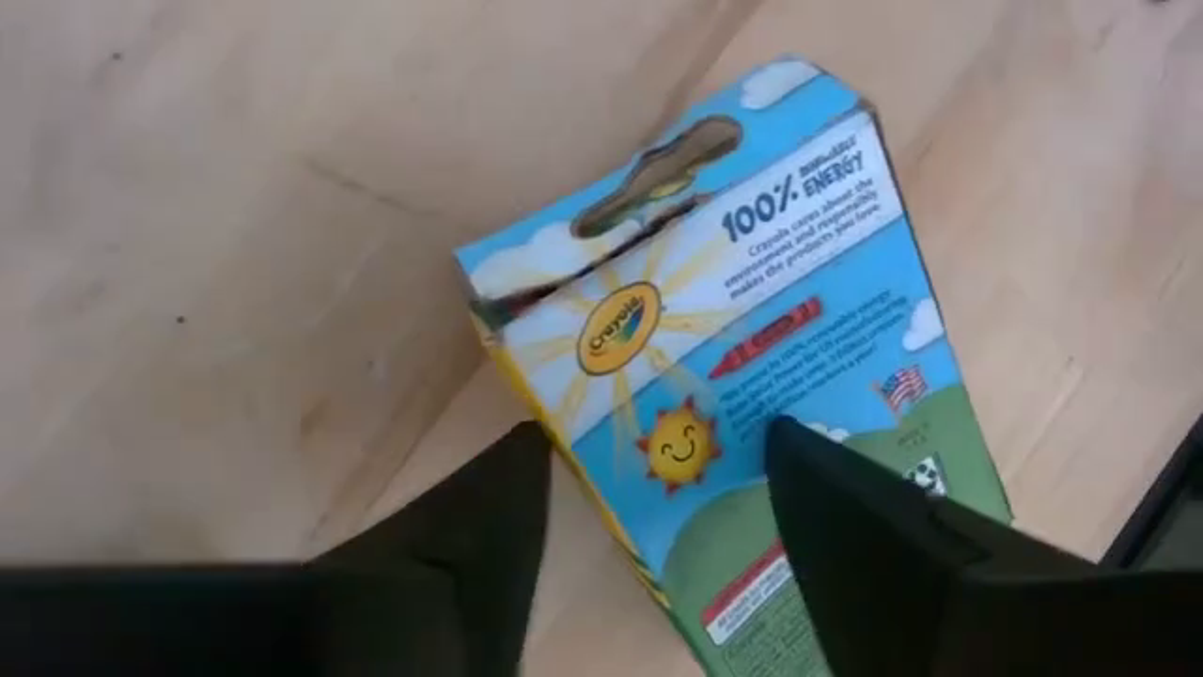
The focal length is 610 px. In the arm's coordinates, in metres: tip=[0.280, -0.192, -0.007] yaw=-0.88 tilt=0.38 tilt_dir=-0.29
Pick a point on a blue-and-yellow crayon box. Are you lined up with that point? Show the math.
Blue-and-yellow crayon box: at (703, 299)
Where the gripper would land: (662, 450)
Gap right in the picture ≈ -0.001 m
Gap up in the picture ≈ 0.028 m
Picture right, in the arm's axes = (cos(yaw), sin(yaw)) = (cos(-0.88), sin(-0.88)) = (0.637, -0.771)
Picture up, in the arm's axes = (-sin(yaw), cos(yaw)) = (0.771, 0.637)
Move = gap right × picture right + gap up × picture up = -0.001 × (0.637, -0.771) + 0.028 × (0.771, 0.637) = (0.021, 0.019) m
Goal = tip + move = (0.280, -0.192) + (0.021, 0.019) = (0.301, -0.173) m
Length of the move = √(0.021² + 0.019²) = 0.028 m
Lined up (within 0.02 m)? 0.028 ≥ 0.02, so no
